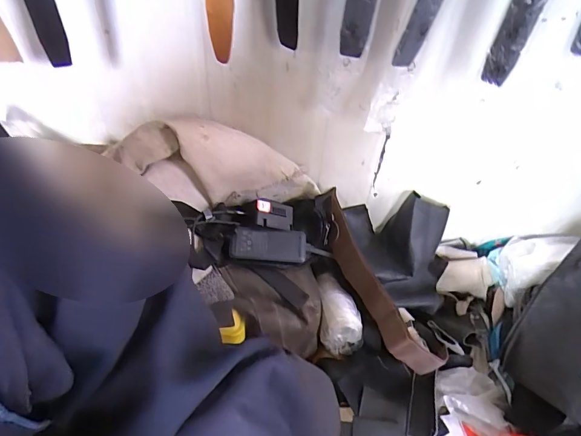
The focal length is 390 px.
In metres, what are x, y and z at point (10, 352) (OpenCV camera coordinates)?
(-0.139, 0.067, 0.195)

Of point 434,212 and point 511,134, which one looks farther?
point 434,212

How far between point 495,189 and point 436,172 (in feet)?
0.369

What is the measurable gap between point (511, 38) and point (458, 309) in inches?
20.01

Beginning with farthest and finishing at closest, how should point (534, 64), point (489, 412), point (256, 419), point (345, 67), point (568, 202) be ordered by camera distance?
point (568, 202)
point (489, 412)
point (345, 67)
point (534, 64)
point (256, 419)

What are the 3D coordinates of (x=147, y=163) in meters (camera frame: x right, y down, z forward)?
(-0.225, -0.085, 0.617)

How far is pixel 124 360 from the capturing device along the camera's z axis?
266mm

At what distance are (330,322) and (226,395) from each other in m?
0.484

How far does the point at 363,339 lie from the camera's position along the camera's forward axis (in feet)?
2.334

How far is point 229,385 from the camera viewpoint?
261 mm

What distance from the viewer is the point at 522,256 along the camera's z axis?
70.6cm

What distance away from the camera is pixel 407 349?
24.36 inches

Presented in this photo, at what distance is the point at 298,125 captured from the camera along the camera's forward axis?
2.166 feet

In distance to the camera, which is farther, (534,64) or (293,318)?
(293,318)

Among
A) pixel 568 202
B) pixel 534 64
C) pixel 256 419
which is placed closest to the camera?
pixel 256 419

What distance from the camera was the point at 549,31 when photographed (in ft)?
1.426

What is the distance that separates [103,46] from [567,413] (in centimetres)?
84.3

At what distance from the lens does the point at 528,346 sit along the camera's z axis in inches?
24.11

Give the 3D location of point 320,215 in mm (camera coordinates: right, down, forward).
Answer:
(55, -5, 724)

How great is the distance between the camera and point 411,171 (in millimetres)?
703

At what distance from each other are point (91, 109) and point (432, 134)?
1.855 feet

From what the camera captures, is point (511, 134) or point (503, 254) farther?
point (503, 254)

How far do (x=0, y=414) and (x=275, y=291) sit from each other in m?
0.464
